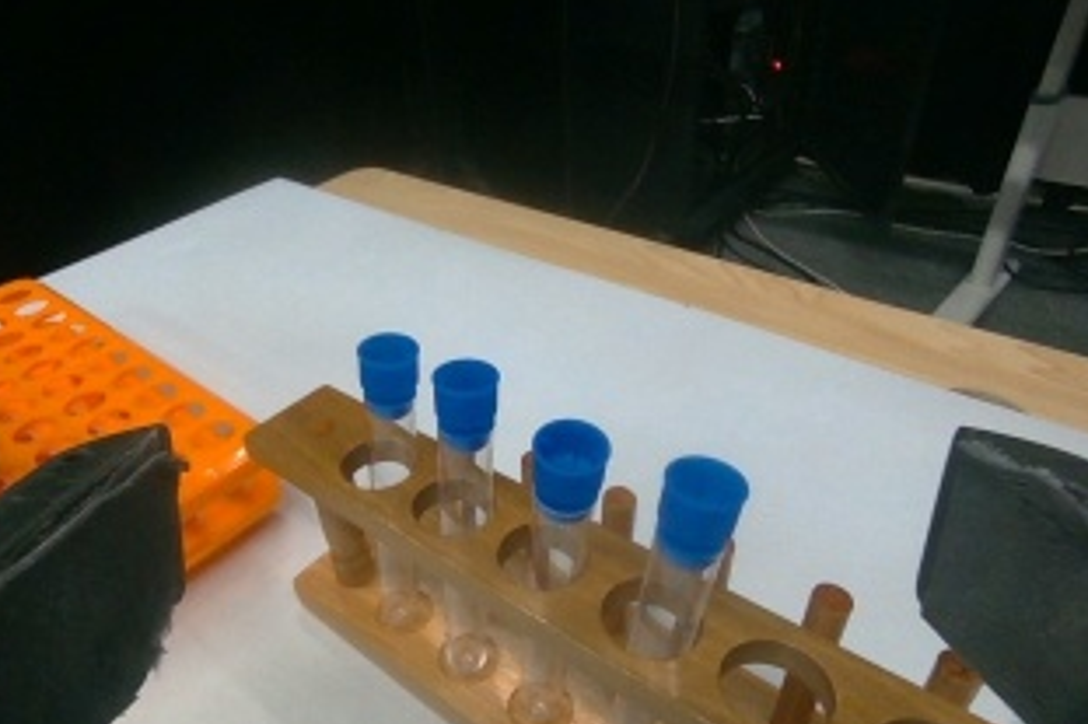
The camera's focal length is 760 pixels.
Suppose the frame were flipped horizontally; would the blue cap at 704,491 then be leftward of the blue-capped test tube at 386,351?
Yes.
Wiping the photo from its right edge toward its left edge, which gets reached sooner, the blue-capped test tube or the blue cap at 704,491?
The blue cap.
